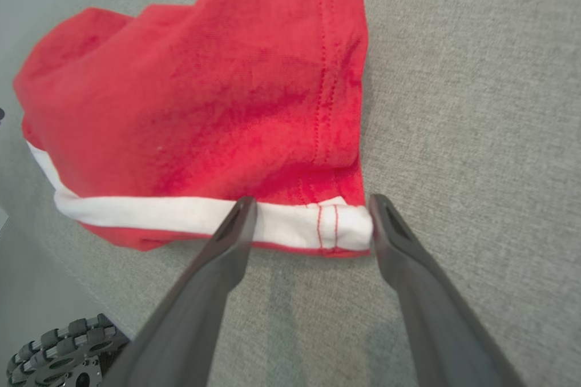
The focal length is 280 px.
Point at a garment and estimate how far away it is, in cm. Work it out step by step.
Location: (210, 102)
Edge pixels: (192, 4), (192, 237)
Size in the image = 237 − 4 = 233 px
Physical size ≈ 8.6 cm
Depth = focal length × physical size / size in the image = 280 × 8.6 / 233 = 10.3 cm
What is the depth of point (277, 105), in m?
0.109
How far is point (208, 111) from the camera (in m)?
0.104
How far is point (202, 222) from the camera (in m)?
0.112
